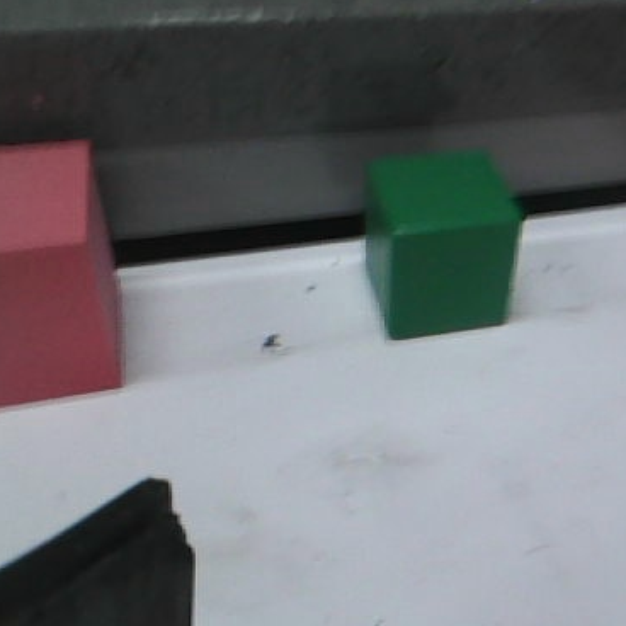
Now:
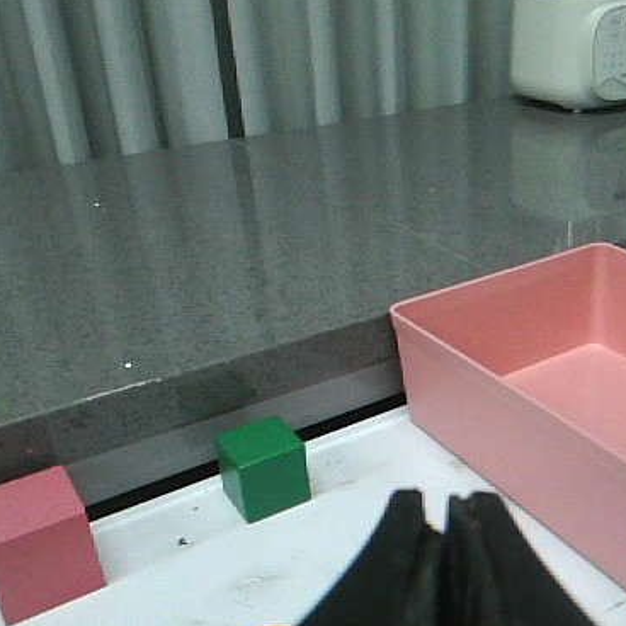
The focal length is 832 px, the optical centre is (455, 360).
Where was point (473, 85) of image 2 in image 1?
out of view
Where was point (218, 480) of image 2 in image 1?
[360, 249]
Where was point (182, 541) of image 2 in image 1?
[272, 342]
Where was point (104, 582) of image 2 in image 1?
[119, 382]
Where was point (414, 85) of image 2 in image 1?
out of view
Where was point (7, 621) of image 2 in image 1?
out of view
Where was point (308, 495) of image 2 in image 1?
[502, 316]
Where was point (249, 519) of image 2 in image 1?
[393, 333]
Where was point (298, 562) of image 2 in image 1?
[461, 442]
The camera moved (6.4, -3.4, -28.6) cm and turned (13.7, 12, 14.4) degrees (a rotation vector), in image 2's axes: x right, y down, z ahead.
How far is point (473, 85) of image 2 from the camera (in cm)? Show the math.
Match in image 1: out of view, so can't triangulate
Depth ≈ 143.0 cm
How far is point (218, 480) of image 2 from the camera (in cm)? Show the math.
Match in image 1: (360, 249)
Lens distortion: small
Without the rotation = (360, 249) rotated by (-13.7, -12, -14.4) degrees = (177, 498)
Parallax in x = 177 - 218 = -41 px
Pixels from centre = 177 - 455 = -278 px
Depth = (focal length * move right - pixels from centre * move ahead) / parallax = (832 * 6.4 - (-278) * (-28.6)) / (-41) = (5324.8 - 7950.8) / (-41) = -2626 / (-41) = 64.0 cm
